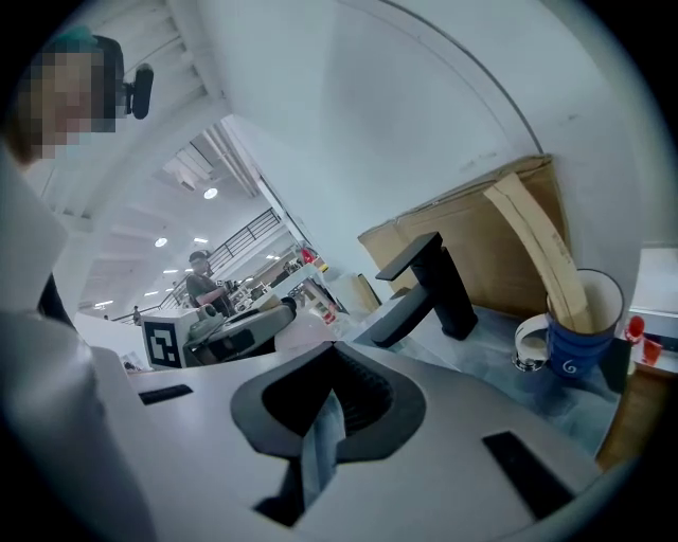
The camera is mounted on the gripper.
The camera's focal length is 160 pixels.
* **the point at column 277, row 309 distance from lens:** 17.3 cm
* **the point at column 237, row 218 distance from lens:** 570.7 cm
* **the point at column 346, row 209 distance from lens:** 63.0 cm
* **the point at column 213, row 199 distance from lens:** 468.5 cm
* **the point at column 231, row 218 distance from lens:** 553.9 cm
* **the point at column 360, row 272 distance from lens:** 107.7 cm
